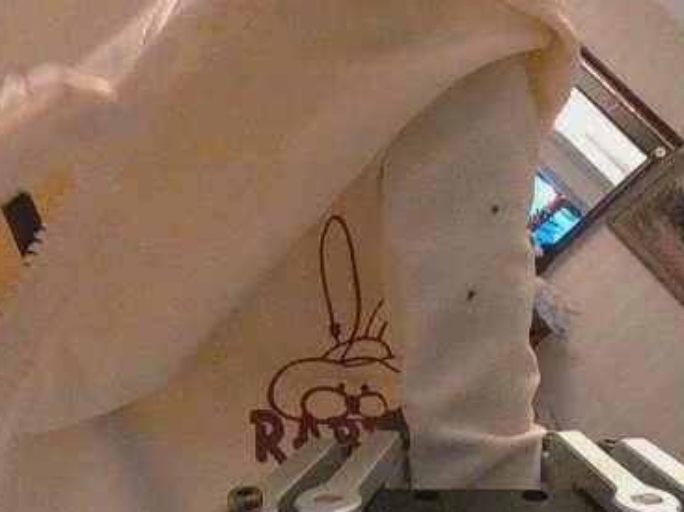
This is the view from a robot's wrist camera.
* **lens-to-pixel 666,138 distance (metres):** 3.25
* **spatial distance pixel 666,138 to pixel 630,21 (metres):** 0.62
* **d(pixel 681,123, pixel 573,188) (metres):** 0.60
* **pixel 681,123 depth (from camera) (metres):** 3.29
